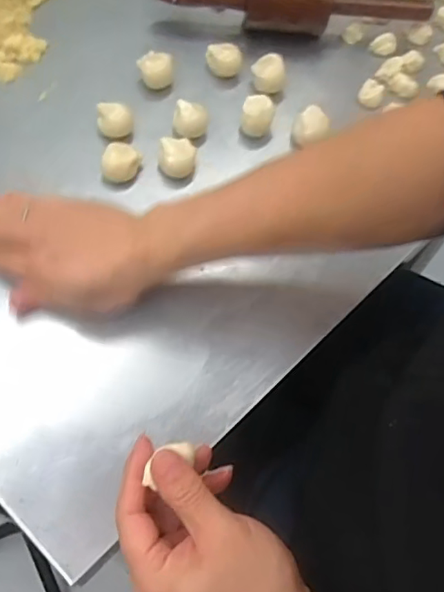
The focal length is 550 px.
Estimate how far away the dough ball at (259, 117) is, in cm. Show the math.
Edge pixels: (257, 94), (257, 140)
True span ≈ 4.7 cm
Span in the image = 140 - 94 = 46 px
Depth = focal length · true span / span in the image = 550 · 4.7 / 46 = 56.2 cm
